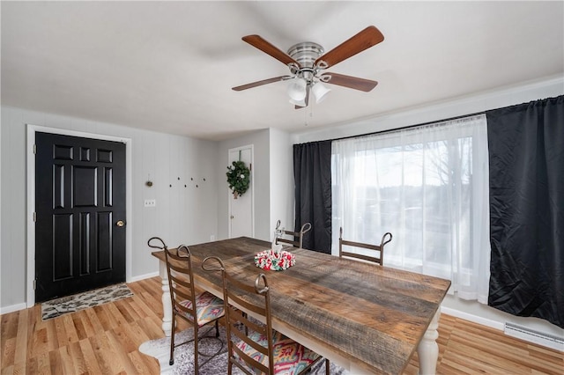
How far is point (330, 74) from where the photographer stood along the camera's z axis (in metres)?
1.52

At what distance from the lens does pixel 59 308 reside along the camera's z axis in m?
2.84

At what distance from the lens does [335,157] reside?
12.1ft

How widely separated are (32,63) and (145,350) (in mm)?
2478

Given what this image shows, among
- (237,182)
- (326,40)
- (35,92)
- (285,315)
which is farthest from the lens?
(237,182)

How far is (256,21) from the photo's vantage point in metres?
1.38

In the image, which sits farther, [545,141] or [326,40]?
[545,141]

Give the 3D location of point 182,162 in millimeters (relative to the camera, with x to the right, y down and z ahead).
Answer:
(-1776, -450, 4316)

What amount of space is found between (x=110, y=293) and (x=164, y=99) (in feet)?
8.79

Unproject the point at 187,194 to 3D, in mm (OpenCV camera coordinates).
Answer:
(-1723, 120, 4383)

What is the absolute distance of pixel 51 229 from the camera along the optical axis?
3.05 meters

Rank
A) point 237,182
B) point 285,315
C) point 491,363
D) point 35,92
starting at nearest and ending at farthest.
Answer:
point 285,315, point 491,363, point 35,92, point 237,182

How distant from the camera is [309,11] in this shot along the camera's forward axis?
130cm

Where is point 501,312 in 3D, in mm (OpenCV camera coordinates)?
(2192, 1252, 2402)

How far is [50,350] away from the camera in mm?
2096

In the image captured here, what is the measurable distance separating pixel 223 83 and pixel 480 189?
2.77 metres

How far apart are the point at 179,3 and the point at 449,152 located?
2.84m

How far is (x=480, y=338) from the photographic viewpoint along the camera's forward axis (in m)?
2.27

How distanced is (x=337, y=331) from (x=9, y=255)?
3.87 m

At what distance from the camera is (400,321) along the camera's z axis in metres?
1.13

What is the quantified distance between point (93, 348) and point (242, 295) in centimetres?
176

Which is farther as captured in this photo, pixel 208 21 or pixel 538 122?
pixel 538 122

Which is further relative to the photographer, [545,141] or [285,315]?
[545,141]
